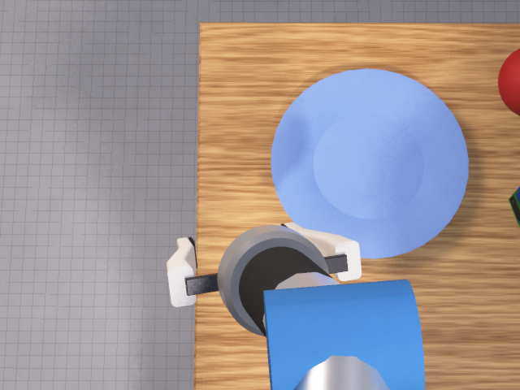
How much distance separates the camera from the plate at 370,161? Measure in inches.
approx. 39.0 inches
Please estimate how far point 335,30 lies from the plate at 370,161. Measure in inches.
approx. 5.2 inches
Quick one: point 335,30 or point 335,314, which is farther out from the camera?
point 335,30
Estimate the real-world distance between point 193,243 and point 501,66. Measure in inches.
approx. 13.5 inches
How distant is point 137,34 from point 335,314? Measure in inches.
approx. 49.5 inches
